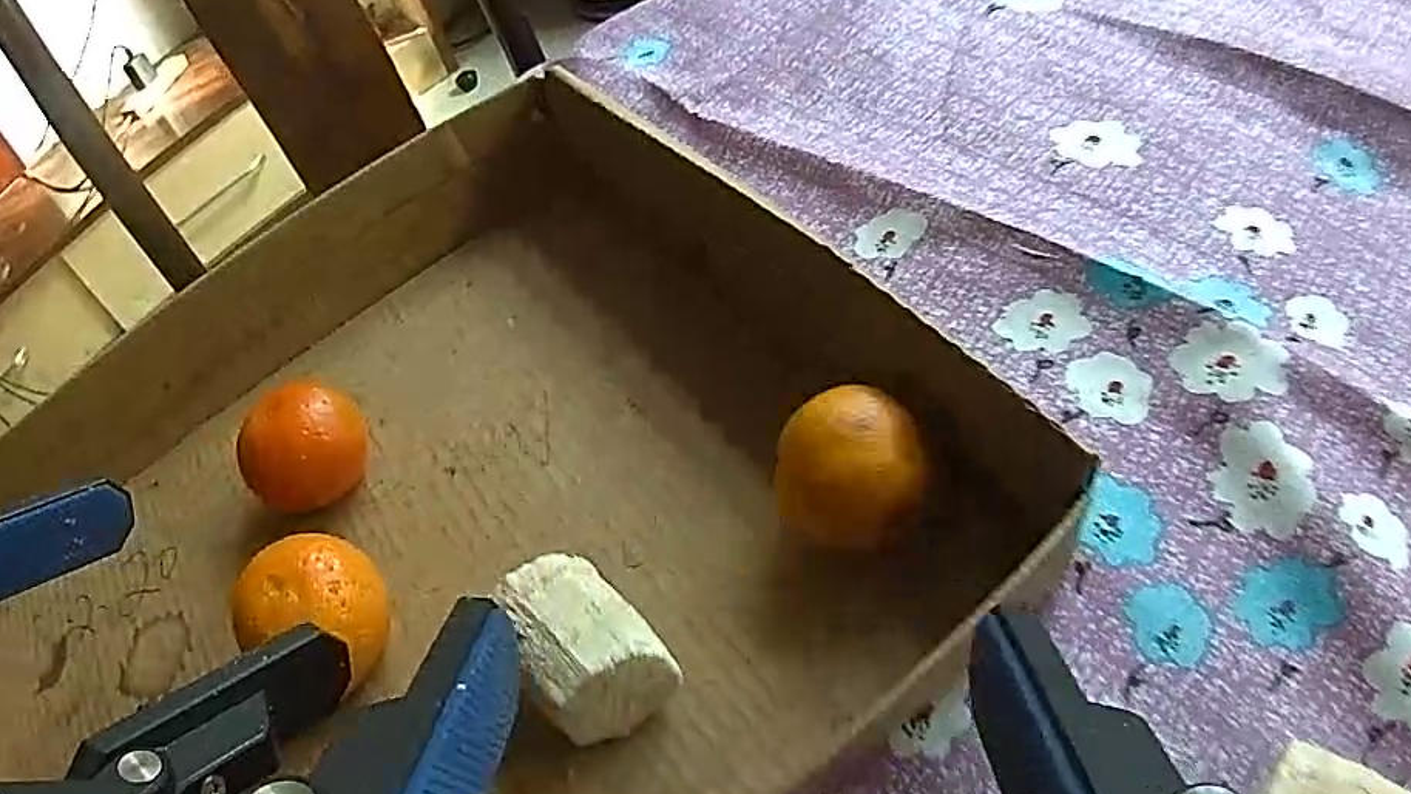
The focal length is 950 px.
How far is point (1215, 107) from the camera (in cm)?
25.8
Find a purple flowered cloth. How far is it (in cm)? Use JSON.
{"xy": [1391, 187], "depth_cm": 22.3}
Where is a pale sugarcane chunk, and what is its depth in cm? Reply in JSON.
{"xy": [595, 668], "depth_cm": 15.8}
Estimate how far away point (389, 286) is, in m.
0.276
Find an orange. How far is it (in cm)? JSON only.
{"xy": [851, 465], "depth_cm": 17.8}
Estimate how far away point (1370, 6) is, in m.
0.276
